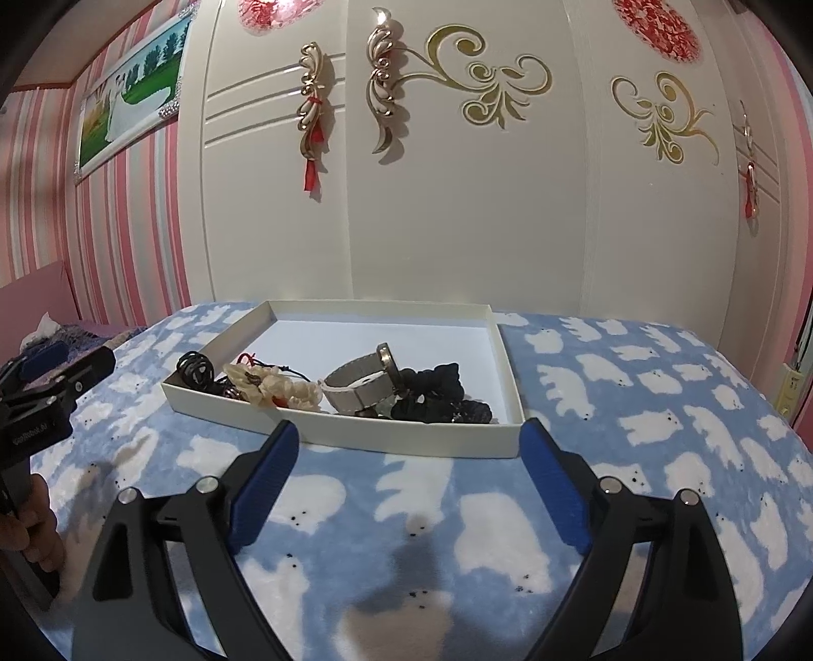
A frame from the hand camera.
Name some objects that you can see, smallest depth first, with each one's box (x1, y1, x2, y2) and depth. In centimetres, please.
1. black scrunchie: [390, 363, 492, 424]; 23.2 cm
2. black cable: [176, 351, 237, 398]; 25.1 cm
3. white shallow box: [162, 301, 524, 458]; 39.8 cm
4. red tassel: [304, 160, 319, 192]; 45.5 cm

